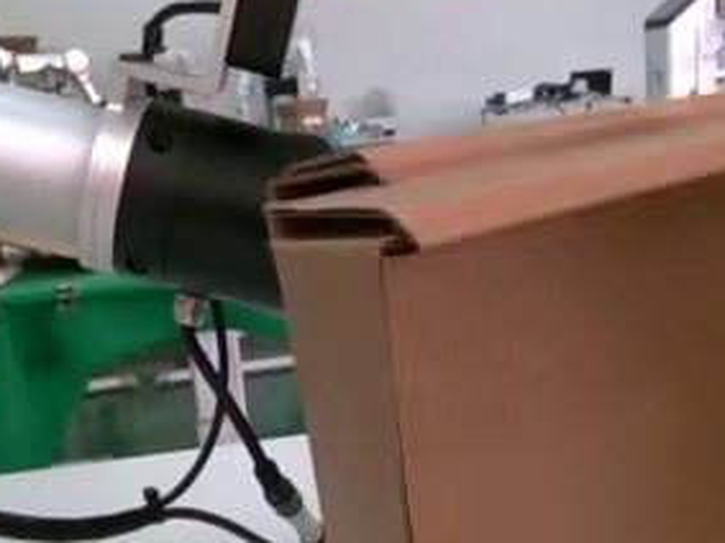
front-most of the spot at [603, 434], the spot at [370, 96] = spot at [603, 434]
the spot at [595, 485] z distance from camera (inches) = 7.6
the thin cardboard wall at [713, 536] distance from viewpoint (inches) = 8.1
the spot at [618, 352] depth estimate (inches) = 7.7
the thin cardboard wall at [713, 536] to the spot at [603, 434] dist (inches) = 1.5
the spot at [618, 352] distance from the spot at [595, 485] (inches) = 1.0
viewer distance to the spot at [631, 318] (inches) = 7.8
